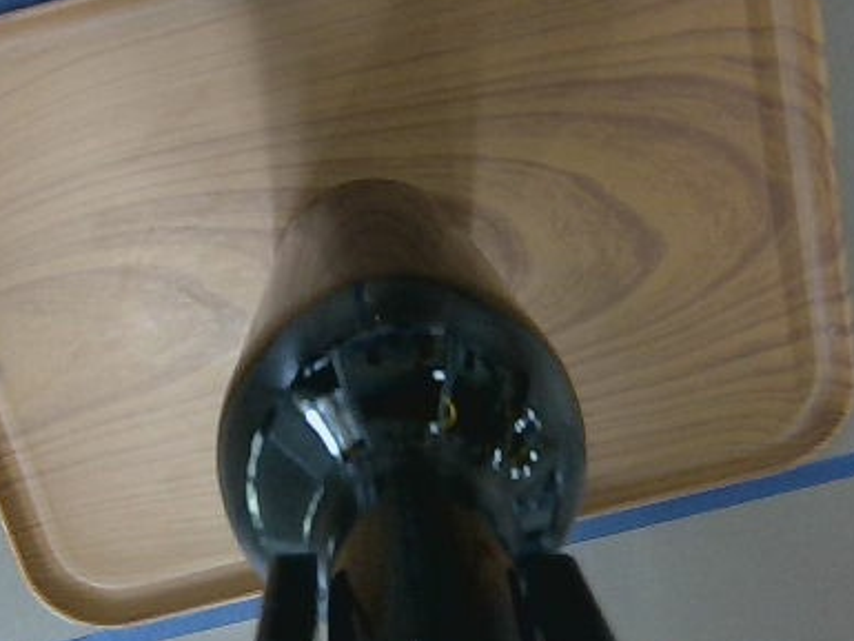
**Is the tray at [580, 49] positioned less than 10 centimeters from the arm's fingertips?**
no

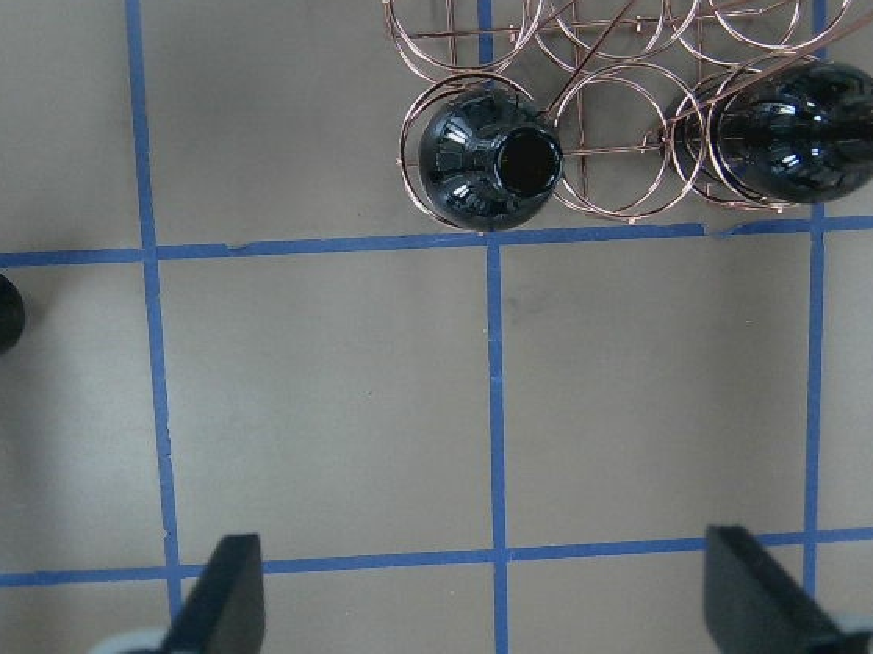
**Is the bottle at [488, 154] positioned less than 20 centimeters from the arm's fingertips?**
yes

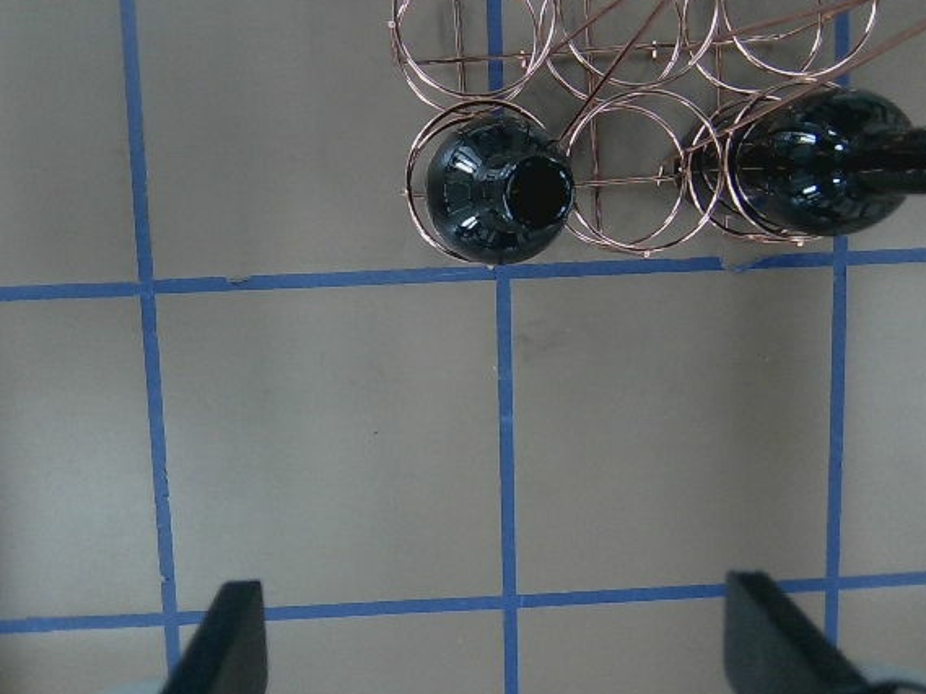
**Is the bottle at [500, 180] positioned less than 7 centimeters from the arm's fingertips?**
no

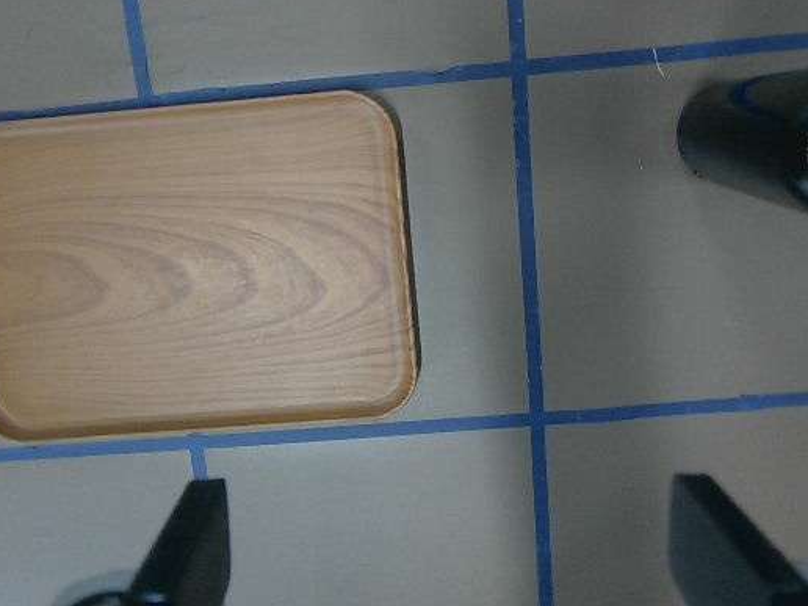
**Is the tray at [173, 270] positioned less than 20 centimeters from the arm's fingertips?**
no

